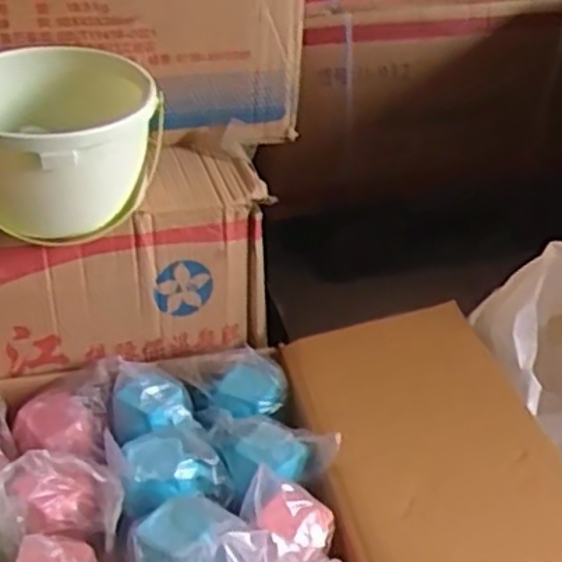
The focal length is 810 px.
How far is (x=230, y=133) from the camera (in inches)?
41.52

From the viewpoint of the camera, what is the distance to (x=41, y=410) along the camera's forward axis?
0.925 metres

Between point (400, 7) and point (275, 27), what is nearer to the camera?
point (275, 27)

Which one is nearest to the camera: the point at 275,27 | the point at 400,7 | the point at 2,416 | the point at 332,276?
the point at 2,416

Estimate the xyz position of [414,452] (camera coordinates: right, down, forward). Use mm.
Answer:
(142, 182, 861)

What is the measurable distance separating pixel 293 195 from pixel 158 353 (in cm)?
64.1

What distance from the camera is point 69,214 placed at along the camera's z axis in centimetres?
83.1

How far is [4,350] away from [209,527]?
1.139ft

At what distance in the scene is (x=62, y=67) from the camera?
37.17 inches

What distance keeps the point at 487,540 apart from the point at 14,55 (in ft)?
2.409

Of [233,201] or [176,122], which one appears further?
[176,122]

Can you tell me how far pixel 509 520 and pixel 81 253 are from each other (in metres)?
0.540

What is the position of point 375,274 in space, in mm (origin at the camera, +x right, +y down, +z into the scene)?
(194, -14, 1672)

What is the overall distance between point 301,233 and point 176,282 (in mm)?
683

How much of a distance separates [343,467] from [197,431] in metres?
0.169

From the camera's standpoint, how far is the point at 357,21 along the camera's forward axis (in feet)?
4.683

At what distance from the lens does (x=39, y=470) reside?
0.814m

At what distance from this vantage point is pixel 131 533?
77.8 centimetres

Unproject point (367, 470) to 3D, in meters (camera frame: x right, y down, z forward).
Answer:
(0.093, 0.205, 0.875)

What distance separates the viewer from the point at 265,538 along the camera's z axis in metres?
0.707

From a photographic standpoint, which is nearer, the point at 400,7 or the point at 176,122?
the point at 176,122

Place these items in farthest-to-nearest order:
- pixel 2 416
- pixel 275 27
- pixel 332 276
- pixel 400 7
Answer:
pixel 332 276 > pixel 400 7 > pixel 275 27 > pixel 2 416

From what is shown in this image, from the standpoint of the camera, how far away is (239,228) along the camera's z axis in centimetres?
95.1
